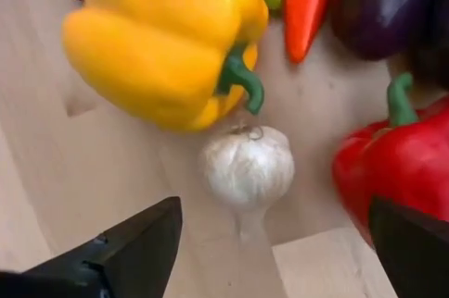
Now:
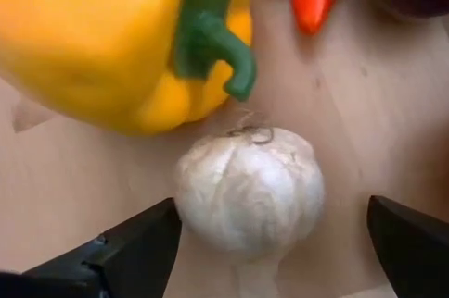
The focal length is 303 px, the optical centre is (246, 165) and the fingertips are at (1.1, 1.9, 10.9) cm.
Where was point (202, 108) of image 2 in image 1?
[223, 114]
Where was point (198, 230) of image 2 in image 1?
[217, 193]
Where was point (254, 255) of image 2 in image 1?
[251, 207]
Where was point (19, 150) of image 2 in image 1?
[73, 130]
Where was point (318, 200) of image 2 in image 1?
[291, 172]
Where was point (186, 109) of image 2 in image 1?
[215, 116]
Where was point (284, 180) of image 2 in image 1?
[270, 162]
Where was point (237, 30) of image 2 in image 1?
[249, 63]
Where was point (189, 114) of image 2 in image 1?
[216, 119]
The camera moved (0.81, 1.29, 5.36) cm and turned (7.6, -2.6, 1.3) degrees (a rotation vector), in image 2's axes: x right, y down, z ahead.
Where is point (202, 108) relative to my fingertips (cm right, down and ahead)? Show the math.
In image 1: (223, 114)
Lens distortion: small
Corrected for the turn = (223, 114) rotated by (-7.6, 2.6, -1.3) degrees = (236, 155)
Shift in y = 155 - 108 = 47 px
Pixels from centre = 155 - 165 = -10 px
Depth = (focal length · move down - pixels from centre · move ahead) / shift = (303 · 1.29 - (-10) · 5.36) / 47 = (390.87 - (-53.6)) / 47 = 444.47 / 47 = 9.5 cm
Right of the camera = (x - centre x) · depth / focal length = (202 - 246) · 9.5 / 303 = -1.4 cm
Down from the camera = (y - centre y) · depth / focal length = (108 - 165) · 9.5 / 303 = -1.8 cm
From the fingertips = (right, down, depth) - fingertips = (-1.4, -1.8, 9.5) - (1.1, 1.9, 10.9) = (-2.5, -3.7, -1.4) cm
Between the fingers? no
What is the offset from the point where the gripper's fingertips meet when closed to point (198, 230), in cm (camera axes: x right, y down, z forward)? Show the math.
In image 1: (217, 193)
Lens distortion: small
Corrected for the turn = (217, 193) rotated by (-7.6, 2.6, -1.3) degrees = (231, 235)
Shift in x = 231 - 198 = 33 px
Pixels from centre = 231 - 246 = -15 px
Depth = (focal length · move right - pixels from centre · move ahead) / shift = (303 · 0.81 - (-15) · 5.36) / 33 = (245.43 - (-80.4)) / 33 = 325.83 / 33 = 9.9 cm
Right of the camera = (x - centre x) · depth / focal length = (198 - 246) · 9.9 / 303 = -1.6 cm
Down from the camera = (y - centre y) · depth / focal length = (230 - 165) · 9.9 / 303 = 2.1 cm
From the fingertips = (right, down, depth) - fingertips = (-1.6, 2.1, 9.9) - (1.1, 1.9, 10.9) = (-2.7, 0.2, -1.0) cm
Between the fingers? maybe
